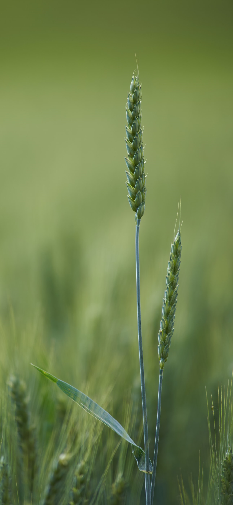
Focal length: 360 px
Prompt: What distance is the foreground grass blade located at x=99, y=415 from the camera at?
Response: 8.9 in.

